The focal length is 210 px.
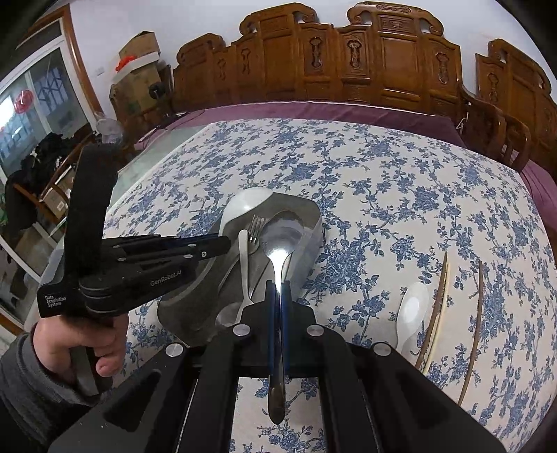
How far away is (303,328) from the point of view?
83 millimetres

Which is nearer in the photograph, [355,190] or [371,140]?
[355,190]

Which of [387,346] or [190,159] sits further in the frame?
[190,159]

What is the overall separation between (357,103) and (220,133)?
2.596ft

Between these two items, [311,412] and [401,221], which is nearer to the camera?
[311,412]

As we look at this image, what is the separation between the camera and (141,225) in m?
0.39

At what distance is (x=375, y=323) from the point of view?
0.20 metres

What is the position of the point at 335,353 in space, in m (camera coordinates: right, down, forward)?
(0.020, 0.041, 0.064)

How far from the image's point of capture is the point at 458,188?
0.29 m

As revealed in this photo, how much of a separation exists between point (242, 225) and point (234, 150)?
297 mm

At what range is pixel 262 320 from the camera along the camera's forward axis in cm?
8.8

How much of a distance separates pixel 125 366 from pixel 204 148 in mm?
563

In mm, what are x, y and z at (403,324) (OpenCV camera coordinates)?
(130, 91, 179)

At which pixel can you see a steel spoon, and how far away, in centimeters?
[280, 240], 14.2 centimeters

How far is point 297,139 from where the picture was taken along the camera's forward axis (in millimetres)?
483

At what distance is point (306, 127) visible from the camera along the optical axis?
20.60 inches

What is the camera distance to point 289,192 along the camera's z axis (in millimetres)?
357

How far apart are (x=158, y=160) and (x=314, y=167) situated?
52.8 centimetres
